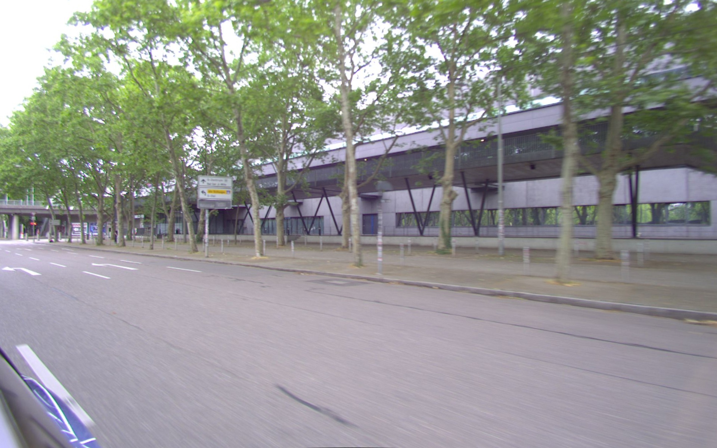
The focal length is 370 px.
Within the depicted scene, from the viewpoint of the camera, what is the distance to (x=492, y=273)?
12794mm

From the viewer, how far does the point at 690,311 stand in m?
7.15

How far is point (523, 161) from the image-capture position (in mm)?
23431

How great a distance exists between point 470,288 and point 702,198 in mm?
27878

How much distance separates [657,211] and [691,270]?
20204 millimetres

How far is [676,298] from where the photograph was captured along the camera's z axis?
8.18 metres

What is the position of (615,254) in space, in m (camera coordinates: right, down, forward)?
(10.75, 1.25, 15.24)

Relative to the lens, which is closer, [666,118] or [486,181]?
[666,118]

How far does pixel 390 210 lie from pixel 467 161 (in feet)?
65.2

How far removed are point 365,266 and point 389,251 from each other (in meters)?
9.30

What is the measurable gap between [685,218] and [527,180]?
11.2 meters

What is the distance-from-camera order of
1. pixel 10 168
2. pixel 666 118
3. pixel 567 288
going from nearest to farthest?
pixel 567 288, pixel 666 118, pixel 10 168

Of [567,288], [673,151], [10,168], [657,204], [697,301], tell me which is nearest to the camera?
[697,301]

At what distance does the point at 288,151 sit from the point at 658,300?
29.7m

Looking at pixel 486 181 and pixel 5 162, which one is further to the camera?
pixel 5 162

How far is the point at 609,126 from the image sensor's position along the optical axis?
14909 mm

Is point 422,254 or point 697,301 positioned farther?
point 422,254

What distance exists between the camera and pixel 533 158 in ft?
75.4

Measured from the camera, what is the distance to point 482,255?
1999cm

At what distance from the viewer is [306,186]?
33392 millimetres

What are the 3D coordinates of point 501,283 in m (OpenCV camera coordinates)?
(4.26, 1.67, 10.65)

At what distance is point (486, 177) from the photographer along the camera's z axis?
2994cm

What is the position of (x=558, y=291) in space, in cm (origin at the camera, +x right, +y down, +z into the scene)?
(510, 164, 922)
